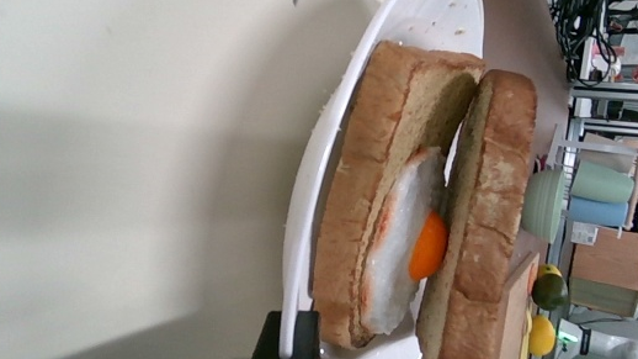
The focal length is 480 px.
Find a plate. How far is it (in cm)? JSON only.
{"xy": [432, 11], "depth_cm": 21.0}
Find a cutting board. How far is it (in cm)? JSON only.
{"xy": [515, 304], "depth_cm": 78.6}
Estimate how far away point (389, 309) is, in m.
0.204
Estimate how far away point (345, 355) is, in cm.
21.1
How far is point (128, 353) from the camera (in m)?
0.143
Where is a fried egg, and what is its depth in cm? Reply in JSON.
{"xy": [410, 236], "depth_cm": 19.9}
